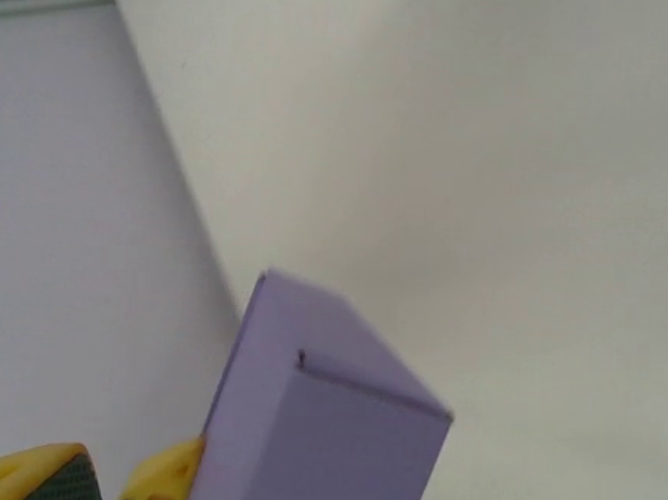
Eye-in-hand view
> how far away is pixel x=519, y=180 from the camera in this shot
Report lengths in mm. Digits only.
303
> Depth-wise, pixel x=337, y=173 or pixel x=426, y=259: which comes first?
pixel x=426, y=259
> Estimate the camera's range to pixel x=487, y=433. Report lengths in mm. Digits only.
401
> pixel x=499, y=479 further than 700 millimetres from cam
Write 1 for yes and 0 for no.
0
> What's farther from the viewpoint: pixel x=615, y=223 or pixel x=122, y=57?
pixel x=122, y=57
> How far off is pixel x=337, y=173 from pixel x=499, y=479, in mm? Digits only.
252
